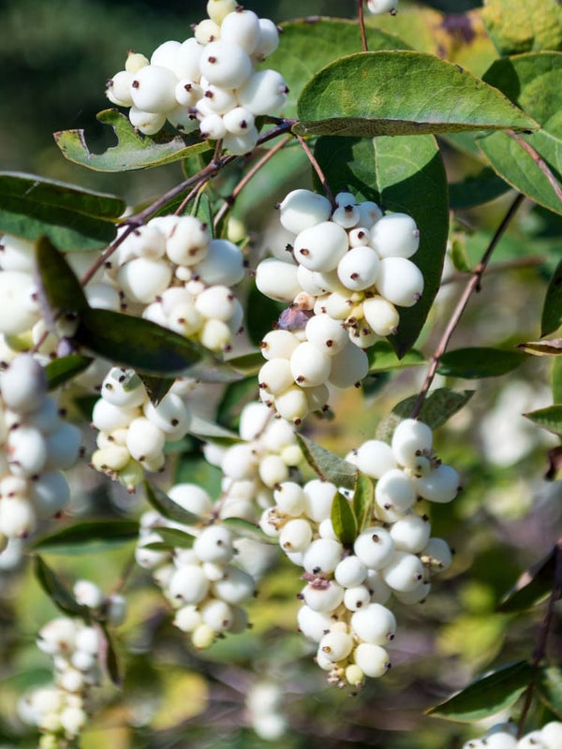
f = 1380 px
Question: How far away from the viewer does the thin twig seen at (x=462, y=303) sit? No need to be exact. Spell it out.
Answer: Thirty-four centimetres.

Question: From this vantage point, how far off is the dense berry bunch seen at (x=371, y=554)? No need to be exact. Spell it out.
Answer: Thirty-one centimetres.

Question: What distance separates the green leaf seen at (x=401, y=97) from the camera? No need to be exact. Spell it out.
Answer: Thirty centimetres.

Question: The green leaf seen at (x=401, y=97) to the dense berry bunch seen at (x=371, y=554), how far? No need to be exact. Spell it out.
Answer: Ten centimetres.

